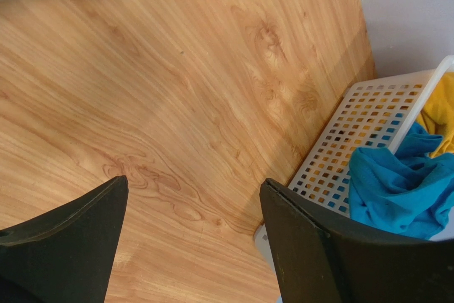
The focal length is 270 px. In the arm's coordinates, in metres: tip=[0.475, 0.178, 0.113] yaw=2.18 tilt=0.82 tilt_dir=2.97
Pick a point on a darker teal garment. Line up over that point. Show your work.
Darker teal garment: at (405, 190)
Spot straight below the gripper: (126, 142)
Error right in the picture: about 0.188 m
Error up in the picture: about -0.045 m
Picture right, in the arm's axes = (cos(yaw), sin(yaw)) = (cos(2.18), sin(2.18)) = (-0.572, 0.820)
Picture up, in the arm's axes = (-sin(yaw), cos(yaw)) = (-0.820, -0.572)
Move = error right * picture right + error up * picture up = 0.188 * (-0.572, 0.820) + (-0.045) * (-0.820, -0.572) = (-0.071, 0.180) m
Goal = tip + move = (0.475, 0.178) + (-0.071, 0.180) = (0.404, 0.358) m
Length of the move = sqrt((-0.071)^2 + 0.180^2) = 0.193 m
Lined up before moving (within 0.02 m)? 0.193 >= 0.02, so no
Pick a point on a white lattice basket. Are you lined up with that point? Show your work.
White lattice basket: at (370, 123)
Spot straight below the gripper: (126, 142)
Error right in the picture: about 0.278 m
Error up in the picture: about -0.012 m (measured parallel to the ground, though from here the point appears above the landing spot)
Picture right, in the arm's axes = (cos(yaw), sin(yaw)) = (cos(2.18), sin(2.18)) = (-0.572, 0.820)
Picture up, in the arm's axes = (-sin(yaw), cos(yaw)) = (-0.820, -0.572)
Move = error right * picture right + error up * picture up = 0.278 * (-0.572, 0.820) + (-0.012) * (-0.820, -0.572) = (-0.149, 0.235) m
Goal = tip + move = (0.475, 0.178) + (-0.149, 0.235) = (0.326, 0.413) m
Length of the move = sqrt((-0.149)^2 + 0.235^2) = 0.278 m
Lined up (within 0.02 m)? 0.278 >= 0.02, so no
